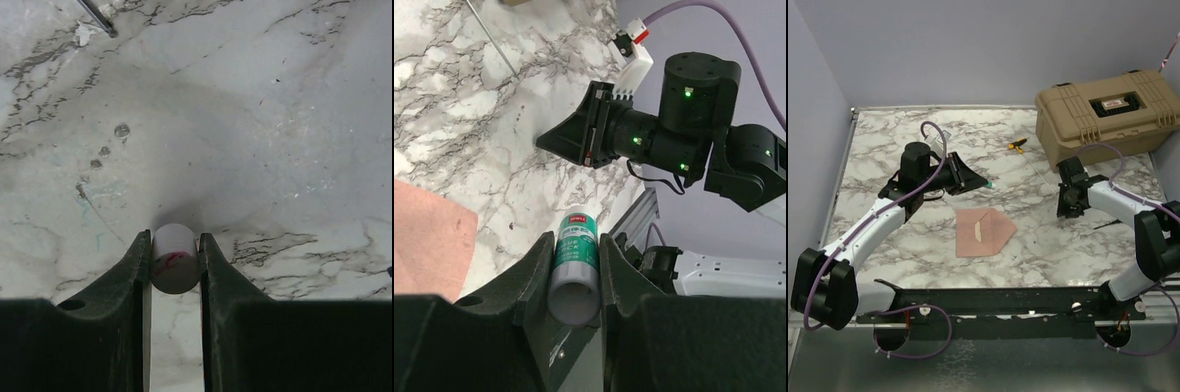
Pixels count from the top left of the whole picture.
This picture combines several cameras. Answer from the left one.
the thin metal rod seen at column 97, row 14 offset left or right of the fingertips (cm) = left: 2.8
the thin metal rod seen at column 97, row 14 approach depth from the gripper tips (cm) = 4.3
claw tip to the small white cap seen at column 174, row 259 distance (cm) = 2.5
